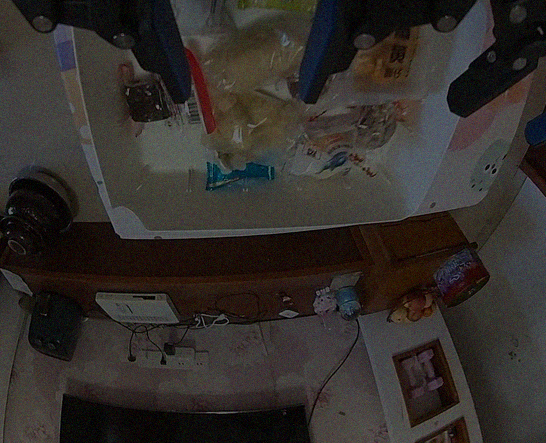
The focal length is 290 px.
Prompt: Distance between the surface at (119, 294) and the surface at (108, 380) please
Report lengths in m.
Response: Around 0.487 m.

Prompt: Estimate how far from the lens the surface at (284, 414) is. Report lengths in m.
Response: Close to 1.012 m.

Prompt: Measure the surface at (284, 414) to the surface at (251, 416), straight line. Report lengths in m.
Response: Best guess: 0.135 m.

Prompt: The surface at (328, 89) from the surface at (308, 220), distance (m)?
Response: Roughly 0.125 m in a straight line.

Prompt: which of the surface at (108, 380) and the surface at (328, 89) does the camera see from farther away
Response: Farther: the surface at (108, 380)

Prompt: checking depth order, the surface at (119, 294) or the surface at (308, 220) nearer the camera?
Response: I'd say the surface at (308, 220).

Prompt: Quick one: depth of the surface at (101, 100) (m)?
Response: The camera is 0.177 m from the surface at (101, 100).

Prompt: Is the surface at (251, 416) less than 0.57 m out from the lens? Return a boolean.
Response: False

